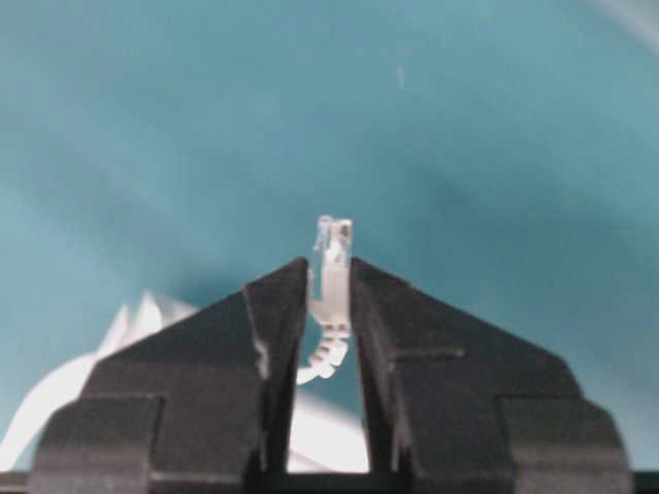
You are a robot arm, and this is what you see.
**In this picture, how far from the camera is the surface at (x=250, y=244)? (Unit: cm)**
Roughly 23.3 centimetres

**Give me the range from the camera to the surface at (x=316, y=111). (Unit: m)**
Roughly 0.246 metres

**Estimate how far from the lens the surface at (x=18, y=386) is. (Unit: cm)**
Roughly 21.2 centimetres

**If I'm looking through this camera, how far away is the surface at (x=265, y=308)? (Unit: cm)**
Roughly 10.4 centimetres

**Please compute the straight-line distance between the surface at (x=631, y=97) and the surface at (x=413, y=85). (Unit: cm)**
Roughly 8.8 centimetres

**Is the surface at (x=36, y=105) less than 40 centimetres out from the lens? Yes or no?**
Yes

